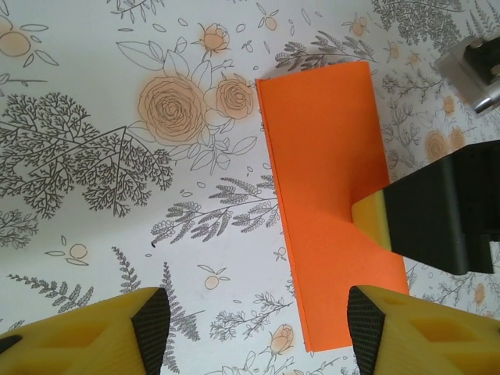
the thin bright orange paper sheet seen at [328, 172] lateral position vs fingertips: 1.9 inches to the right
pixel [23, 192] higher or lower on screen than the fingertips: higher
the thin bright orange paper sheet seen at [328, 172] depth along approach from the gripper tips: 4.8 inches
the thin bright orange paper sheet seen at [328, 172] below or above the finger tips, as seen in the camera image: above
